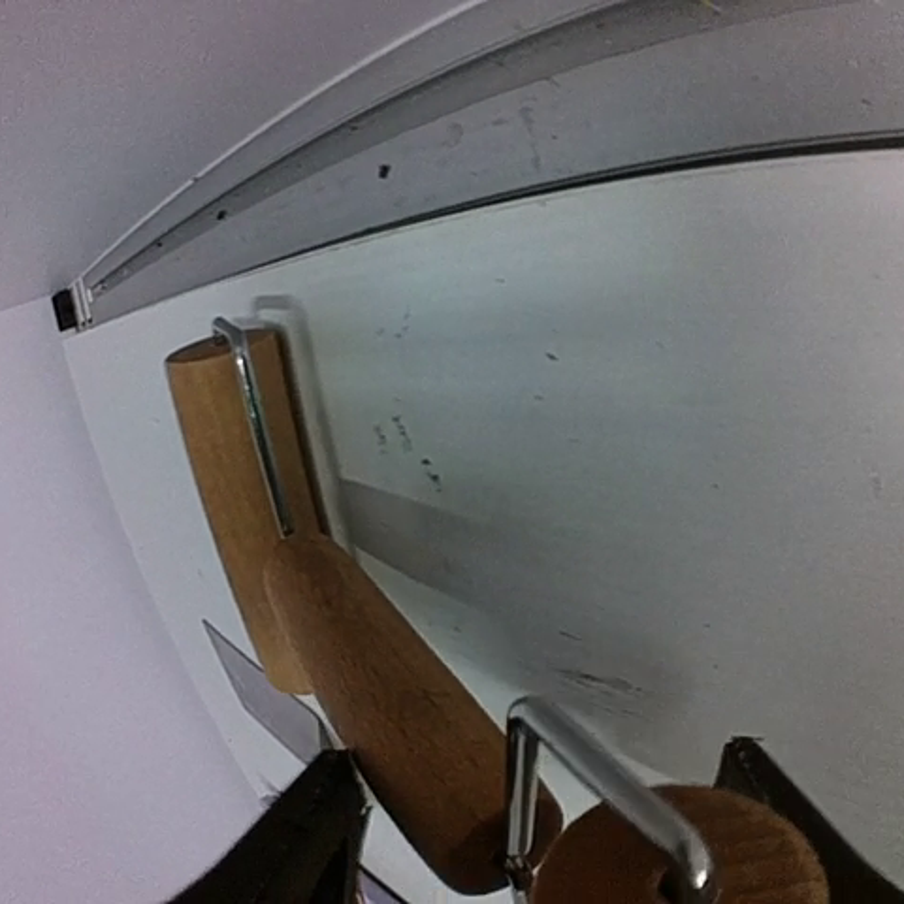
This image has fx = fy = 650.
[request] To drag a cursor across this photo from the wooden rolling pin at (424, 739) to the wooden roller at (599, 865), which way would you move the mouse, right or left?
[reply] Right
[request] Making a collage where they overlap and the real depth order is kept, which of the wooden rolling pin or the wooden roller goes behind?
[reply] The wooden rolling pin
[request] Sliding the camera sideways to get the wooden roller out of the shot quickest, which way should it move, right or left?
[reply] Left
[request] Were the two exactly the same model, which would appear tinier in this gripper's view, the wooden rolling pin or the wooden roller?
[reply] The wooden rolling pin
